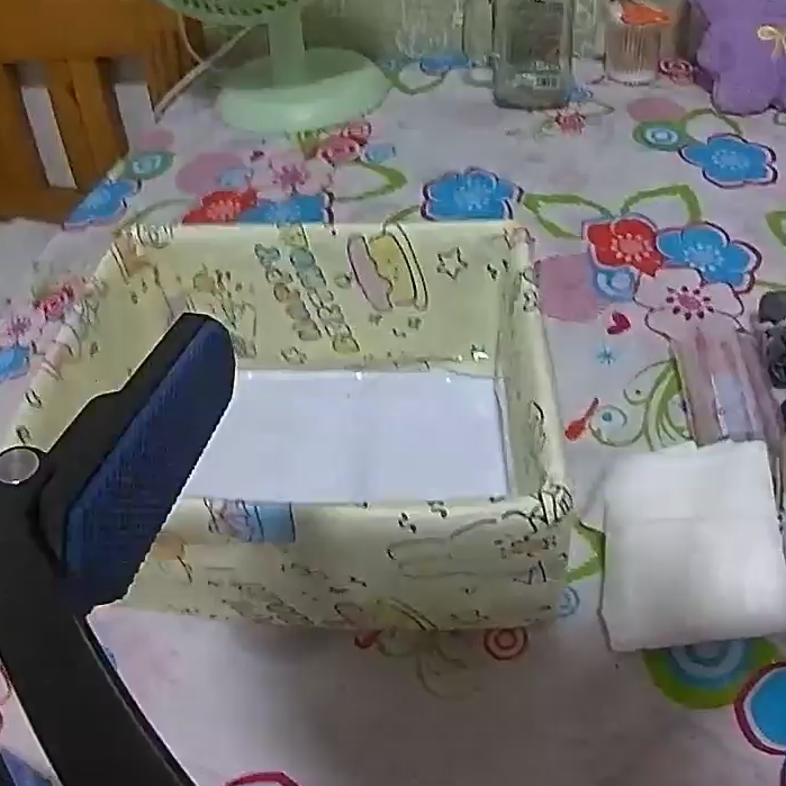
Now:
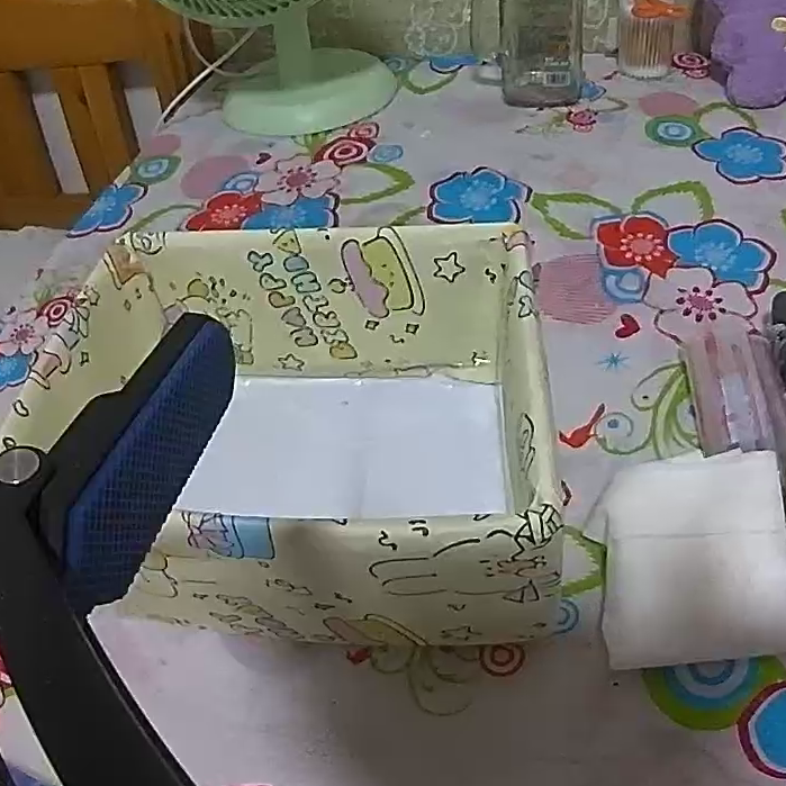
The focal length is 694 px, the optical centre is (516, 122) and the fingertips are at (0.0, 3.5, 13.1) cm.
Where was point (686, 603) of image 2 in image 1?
[681, 587]
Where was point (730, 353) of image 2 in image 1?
[719, 350]
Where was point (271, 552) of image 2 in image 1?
[292, 536]
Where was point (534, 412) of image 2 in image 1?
[544, 400]
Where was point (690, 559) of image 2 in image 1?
[685, 545]
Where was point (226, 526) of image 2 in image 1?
[248, 511]
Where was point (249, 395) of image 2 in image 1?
[252, 388]
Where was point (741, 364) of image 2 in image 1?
[731, 361]
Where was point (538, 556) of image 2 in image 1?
[549, 536]
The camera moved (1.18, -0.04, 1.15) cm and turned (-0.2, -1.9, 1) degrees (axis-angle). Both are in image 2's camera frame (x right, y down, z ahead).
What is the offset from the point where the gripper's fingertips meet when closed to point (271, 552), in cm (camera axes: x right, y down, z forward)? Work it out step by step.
Same point in image 1: (292, 536)
Lens distortion: too large to triangulate
Estimated depth: about 16.2 cm
Right of the camera: about -7.0 cm
Down from the camera: about 12.3 cm
Offset = (right, down, depth) - fingertips = (-7.0, 12.3, 16.2) - (0.0, 3.5, 13.1) = (-7.0, 8.8, 3.1) cm
Between the fingers? no
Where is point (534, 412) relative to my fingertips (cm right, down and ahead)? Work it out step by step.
Same point in image 1: (544, 400)
Lens distortion: significant, but it mostly cancels in the depth
With the camera's turn undone = (544, 400) rotated by (0.2, 1.9, -1) degrees = (572, 397)
Disparity in x = 572 - 534 = 38 px
Pixels from centre = 572 - 516 = 56 px
Depth = (focal length * move right - pixels from centre * move ahead) / disparity = (694 * 1.18 - 56 * 1.15) / 38 = (818.92 - 64.4) / 38 = 754.52 / 38 = 19.9 cm
Right of the camera: about 0.6 cm
Down from the camera: about 8.8 cm
Offset = (right, down, depth) - fingertips = (0.6, 8.8, 19.9) - (0.0, 3.5, 13.1) = (0.6, 5.3, 6.8) cm
Between the fingers? no
